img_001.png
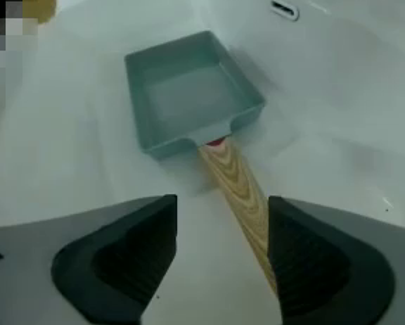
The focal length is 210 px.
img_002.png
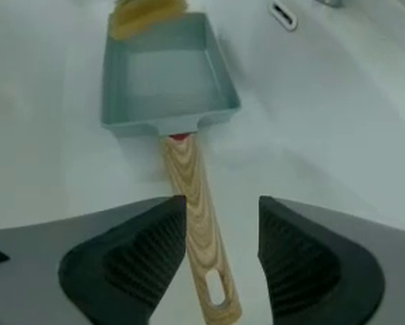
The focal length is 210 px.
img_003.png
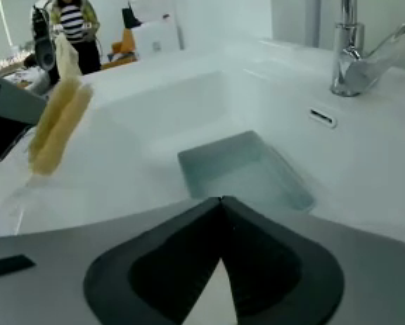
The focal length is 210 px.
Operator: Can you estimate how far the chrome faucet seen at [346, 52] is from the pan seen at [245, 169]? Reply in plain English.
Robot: roughly 26.2 centimetres
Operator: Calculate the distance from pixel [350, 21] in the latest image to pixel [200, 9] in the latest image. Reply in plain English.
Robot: Around 79.3 centimetres.
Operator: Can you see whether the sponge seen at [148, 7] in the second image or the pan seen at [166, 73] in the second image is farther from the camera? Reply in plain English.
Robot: The pan is more distant.
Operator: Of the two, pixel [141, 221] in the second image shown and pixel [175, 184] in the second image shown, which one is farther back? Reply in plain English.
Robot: Looks like pixel [175, 184] in the second image shown.
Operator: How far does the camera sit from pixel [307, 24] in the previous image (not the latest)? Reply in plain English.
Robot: I'd estimate 17.2 centimetres.
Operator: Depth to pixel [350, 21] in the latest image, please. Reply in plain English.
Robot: The camera is 20.6 centimetres from pixel [350, 21] in the latest image.
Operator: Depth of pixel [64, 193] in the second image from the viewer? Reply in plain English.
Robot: 22.2 centimetres, roughly.
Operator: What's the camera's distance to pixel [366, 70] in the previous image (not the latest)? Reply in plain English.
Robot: Approximately 14.3 centimetres.
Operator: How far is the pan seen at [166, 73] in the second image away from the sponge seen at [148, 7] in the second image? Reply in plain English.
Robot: They're about 10.3 centimetres apart.
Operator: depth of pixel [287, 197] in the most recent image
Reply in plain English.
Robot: Looks like 33.9 centimetres.
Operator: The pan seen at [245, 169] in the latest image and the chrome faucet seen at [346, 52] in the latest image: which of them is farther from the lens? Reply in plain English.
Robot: the pan
